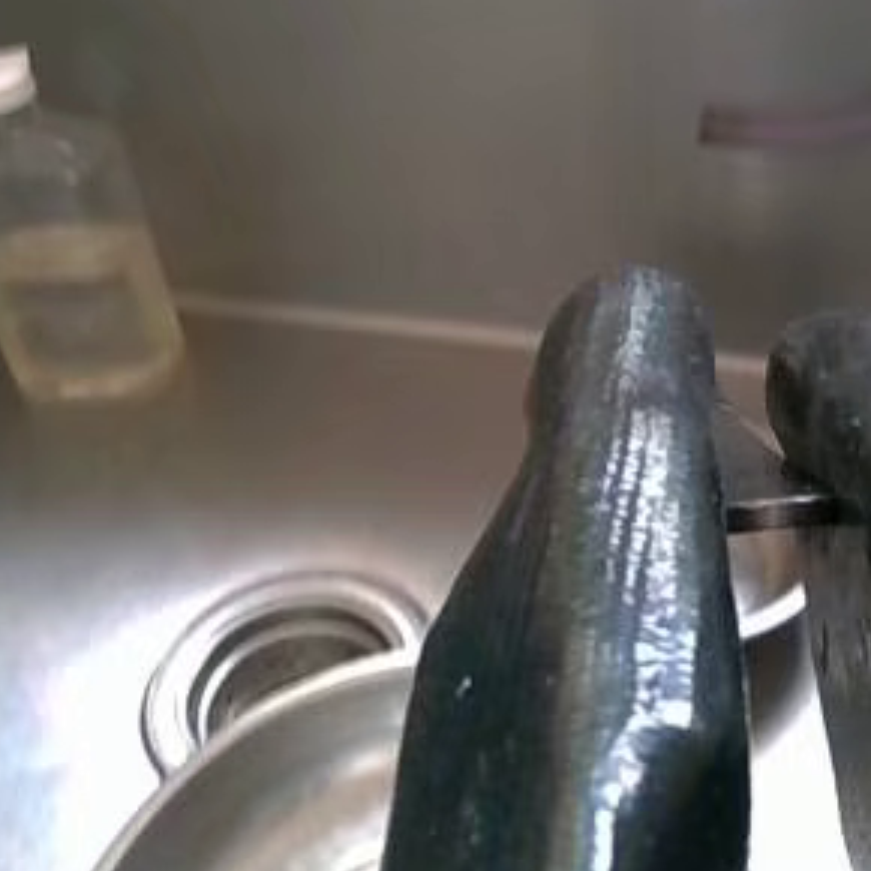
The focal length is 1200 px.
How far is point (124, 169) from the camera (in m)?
0.529
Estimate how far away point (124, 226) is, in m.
0.532
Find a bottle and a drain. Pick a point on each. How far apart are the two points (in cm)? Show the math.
Bottle: at (34, 187), depth ≈ 51.0 cm
Drain: at (280, 632), depth ≈ 46.0 cm
Gap across the image ≈ 21.1 cm
Depth gap = 51.0 − 46.0 = 5.0 cm
Total distance = √(gap across the image² + depth gap²) = √(21.1² + 5.0²) = 21.7 cm
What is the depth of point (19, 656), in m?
0.454
